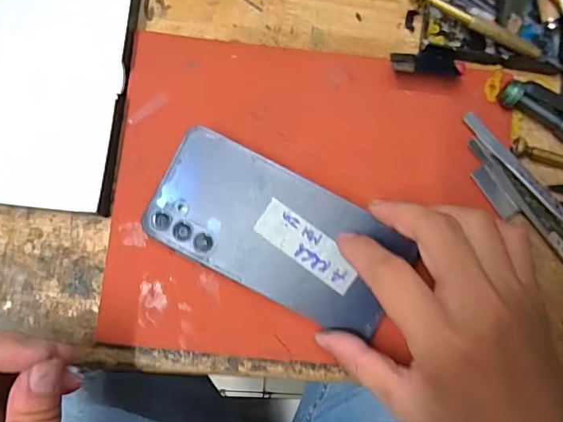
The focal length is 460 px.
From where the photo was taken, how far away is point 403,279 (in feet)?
0.703

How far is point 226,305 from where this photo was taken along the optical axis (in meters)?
0.288

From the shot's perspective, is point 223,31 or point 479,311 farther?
point 223,31

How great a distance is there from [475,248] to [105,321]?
22.2 centimetres

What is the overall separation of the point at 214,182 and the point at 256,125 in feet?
0.165

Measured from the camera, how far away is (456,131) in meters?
0.303

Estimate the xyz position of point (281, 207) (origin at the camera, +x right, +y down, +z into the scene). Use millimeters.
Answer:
(0, -1, 279)

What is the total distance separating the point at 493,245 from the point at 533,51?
0.484 ft

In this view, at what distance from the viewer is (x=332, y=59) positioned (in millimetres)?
312

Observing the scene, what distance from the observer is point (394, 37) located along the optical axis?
319 millimetres

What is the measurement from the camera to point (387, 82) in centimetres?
30.8

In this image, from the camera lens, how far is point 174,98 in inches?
12.08

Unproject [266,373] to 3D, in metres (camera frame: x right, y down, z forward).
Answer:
(-0.009, 0.105, 0.285)

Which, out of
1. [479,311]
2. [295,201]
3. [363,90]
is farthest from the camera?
[363,90]

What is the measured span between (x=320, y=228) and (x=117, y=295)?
0.134 metres

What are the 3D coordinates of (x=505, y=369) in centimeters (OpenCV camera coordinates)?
(10.3, 7.3, 19.9)

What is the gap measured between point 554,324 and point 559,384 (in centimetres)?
8.4

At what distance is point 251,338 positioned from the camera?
287 mm

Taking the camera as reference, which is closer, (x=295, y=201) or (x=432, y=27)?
(x=295, y=201)

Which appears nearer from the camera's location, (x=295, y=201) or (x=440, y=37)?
(x=295, y=201)

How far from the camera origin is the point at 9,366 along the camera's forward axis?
0.686 feet

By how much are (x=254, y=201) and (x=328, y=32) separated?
132 millimetres

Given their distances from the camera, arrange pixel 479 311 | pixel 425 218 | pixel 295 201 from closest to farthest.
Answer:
pixel 479 311
pixel 425 218
pixel 295 201
